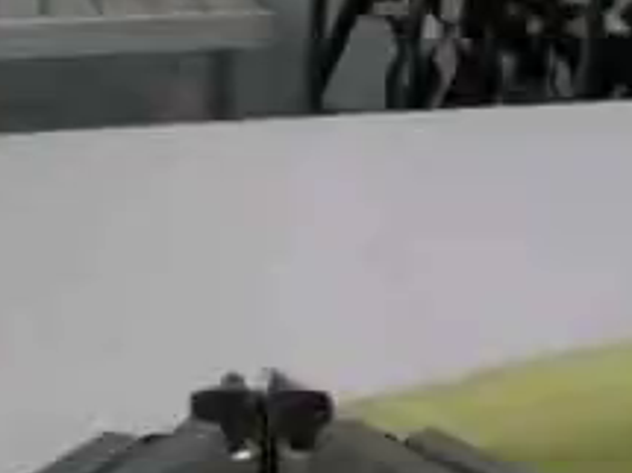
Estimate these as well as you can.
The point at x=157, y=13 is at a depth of 101.0cm.
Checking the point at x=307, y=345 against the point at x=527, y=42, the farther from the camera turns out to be the point at x=527, y=42.
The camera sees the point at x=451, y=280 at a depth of 45.8cm.
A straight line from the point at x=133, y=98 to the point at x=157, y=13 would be 37.0cm long.
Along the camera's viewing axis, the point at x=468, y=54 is 116.9cm out.
